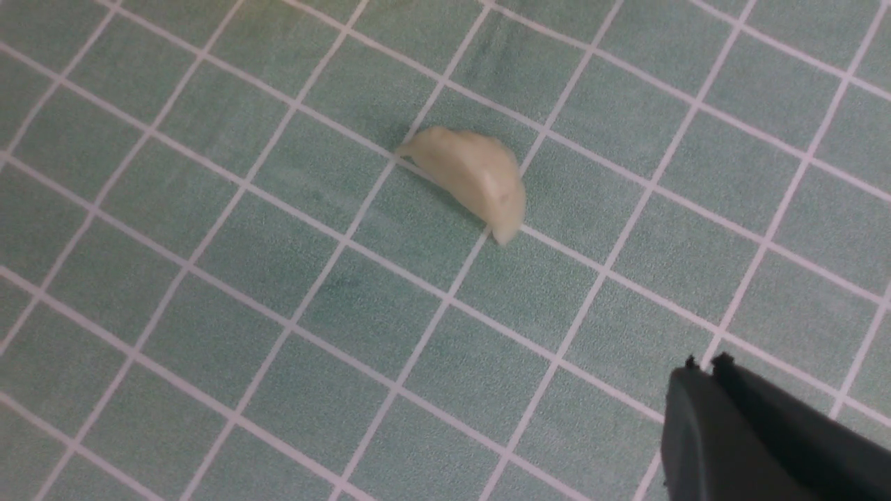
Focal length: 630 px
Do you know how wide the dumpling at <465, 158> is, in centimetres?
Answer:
2.7
